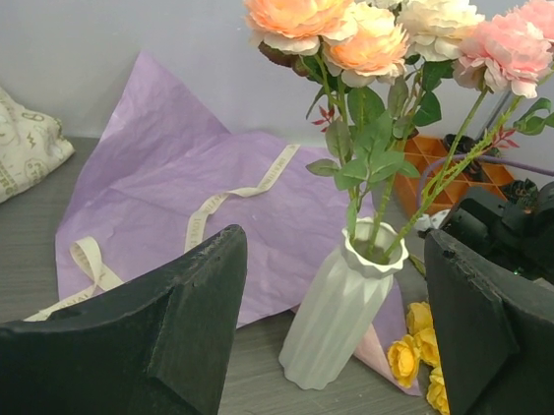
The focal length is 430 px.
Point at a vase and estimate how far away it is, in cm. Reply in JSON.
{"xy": [350, 286], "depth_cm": 42.0}
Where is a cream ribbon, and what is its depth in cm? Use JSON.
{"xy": [84, 250], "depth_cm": 55.1}
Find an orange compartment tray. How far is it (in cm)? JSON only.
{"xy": [425, 149], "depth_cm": 105.1}
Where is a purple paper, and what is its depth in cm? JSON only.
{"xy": [167, 159], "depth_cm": 75.4}
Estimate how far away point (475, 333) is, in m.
0.091
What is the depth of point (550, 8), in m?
0.371
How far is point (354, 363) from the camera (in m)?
0.583
